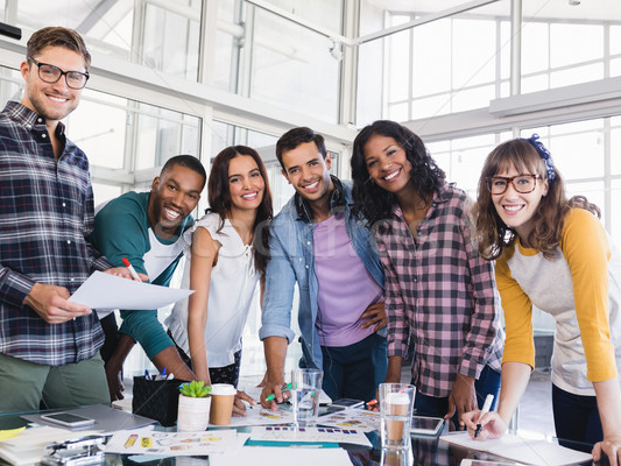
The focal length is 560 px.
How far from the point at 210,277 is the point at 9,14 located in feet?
5.56

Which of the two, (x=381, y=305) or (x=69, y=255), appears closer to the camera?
(x=69, y=255)

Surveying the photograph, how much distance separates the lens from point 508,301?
4.95ft

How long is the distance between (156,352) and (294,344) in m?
2.47

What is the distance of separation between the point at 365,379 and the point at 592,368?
2.82 ft

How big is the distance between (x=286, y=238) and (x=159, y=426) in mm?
876

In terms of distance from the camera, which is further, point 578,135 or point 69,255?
point 578,135

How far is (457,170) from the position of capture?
374 cm

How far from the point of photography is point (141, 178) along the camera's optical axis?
3057mm

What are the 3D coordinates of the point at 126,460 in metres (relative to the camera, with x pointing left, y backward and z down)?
(0.32, -0.99, 0.40)

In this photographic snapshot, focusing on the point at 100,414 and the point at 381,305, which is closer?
the point at 100,414

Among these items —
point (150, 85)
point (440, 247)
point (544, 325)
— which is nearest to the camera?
point (440, 247)

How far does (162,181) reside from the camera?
2074 mm

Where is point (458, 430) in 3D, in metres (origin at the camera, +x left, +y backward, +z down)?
(-0.34, -1.30, 0.46)

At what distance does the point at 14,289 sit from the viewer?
1.34 meters

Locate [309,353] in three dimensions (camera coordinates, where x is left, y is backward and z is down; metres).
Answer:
(0.00, -1.99, 0.43)

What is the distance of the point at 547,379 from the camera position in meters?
4.46

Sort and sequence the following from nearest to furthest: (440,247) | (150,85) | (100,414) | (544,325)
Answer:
1. (100,414)
2. (440,247)
3. (150,85)
4. (544,325)

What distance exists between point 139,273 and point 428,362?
944 mm

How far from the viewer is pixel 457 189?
188cm

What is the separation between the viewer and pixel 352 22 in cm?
436

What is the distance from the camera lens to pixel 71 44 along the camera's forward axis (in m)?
1.54

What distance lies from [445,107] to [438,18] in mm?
629
